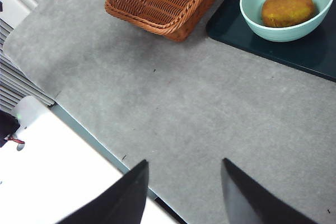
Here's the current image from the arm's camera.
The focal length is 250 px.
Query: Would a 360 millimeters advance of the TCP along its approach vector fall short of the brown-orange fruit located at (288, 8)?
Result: no
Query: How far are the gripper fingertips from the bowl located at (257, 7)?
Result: 0.339 meters, roughly.
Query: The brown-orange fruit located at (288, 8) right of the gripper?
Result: yes
